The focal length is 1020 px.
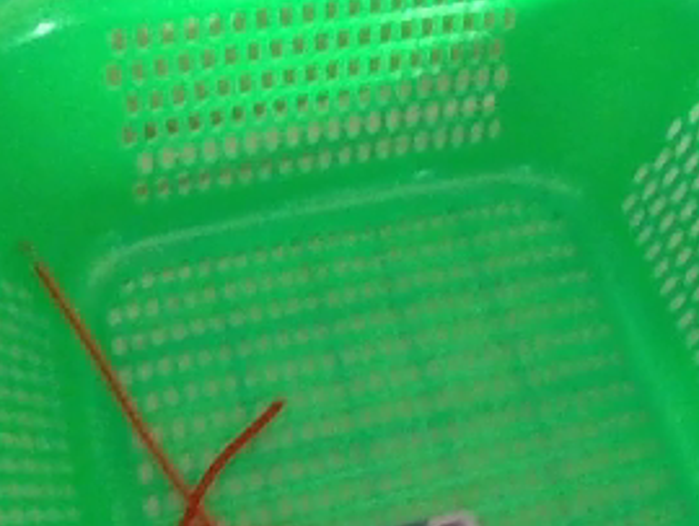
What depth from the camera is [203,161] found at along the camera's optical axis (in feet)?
1.179

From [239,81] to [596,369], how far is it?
0.155 meters

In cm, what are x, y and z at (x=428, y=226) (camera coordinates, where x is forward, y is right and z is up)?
(37.8, 3.0, 1.3)

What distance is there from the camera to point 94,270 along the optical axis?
356mm

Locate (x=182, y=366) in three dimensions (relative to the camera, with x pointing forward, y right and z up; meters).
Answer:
(0.344, -0.055, -0.035)

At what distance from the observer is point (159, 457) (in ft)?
1.060

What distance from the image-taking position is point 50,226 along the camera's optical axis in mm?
337

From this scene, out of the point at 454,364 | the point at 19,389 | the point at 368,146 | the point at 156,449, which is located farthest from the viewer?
the point at 368,146

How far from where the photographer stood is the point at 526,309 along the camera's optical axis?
0.361 meters

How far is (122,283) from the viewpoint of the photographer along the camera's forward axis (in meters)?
0.358

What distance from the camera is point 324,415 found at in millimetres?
337

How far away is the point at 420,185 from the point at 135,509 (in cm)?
15.5

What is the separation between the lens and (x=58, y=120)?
321mm

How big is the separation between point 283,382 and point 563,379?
3.77 inches

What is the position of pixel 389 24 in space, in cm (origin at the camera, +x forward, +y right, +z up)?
(33.7, 1.4, 7.7)

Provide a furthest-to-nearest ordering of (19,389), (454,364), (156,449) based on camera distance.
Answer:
(454,364) > (156,449) > (19,389)

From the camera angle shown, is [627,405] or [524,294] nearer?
[627,405]

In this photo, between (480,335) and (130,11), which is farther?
(480,335)

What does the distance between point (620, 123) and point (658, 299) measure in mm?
63

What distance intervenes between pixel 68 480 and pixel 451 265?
0.150 metres

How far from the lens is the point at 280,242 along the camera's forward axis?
0.370m

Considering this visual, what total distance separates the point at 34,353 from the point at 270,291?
0.269ft
